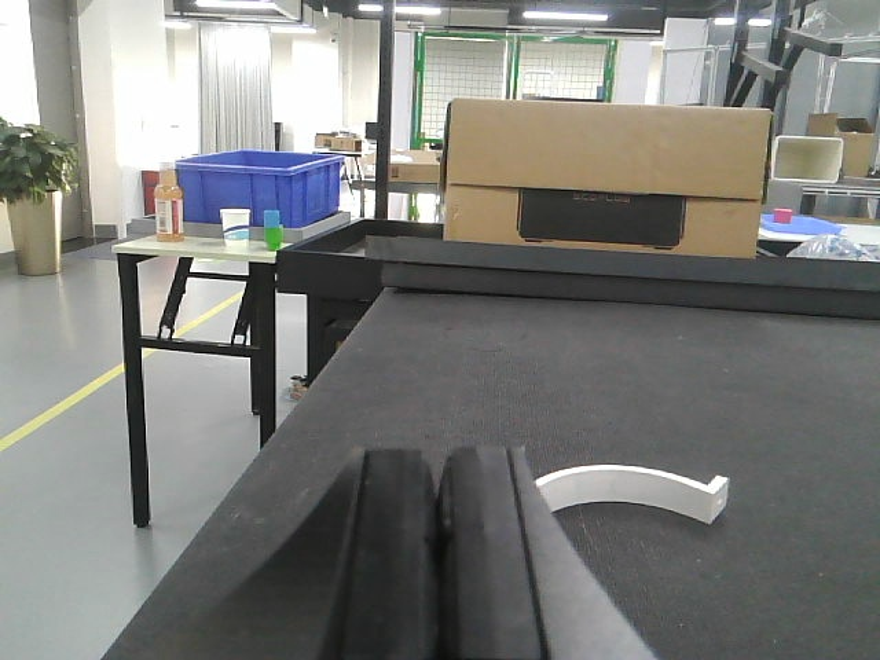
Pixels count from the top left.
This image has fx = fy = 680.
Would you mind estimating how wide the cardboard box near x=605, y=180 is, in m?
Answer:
Something like 0.222 m.
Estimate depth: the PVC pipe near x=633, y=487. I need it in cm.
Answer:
47.0 cm from the camera.
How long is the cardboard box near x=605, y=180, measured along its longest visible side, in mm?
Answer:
Estimated 495 mm.
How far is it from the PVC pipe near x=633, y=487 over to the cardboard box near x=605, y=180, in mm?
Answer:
Around 689 mm, point to point.
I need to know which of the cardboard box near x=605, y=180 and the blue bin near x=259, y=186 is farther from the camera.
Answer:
Probably the blue bin.
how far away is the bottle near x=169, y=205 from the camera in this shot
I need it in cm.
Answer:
Estimated at 177.8 cm.
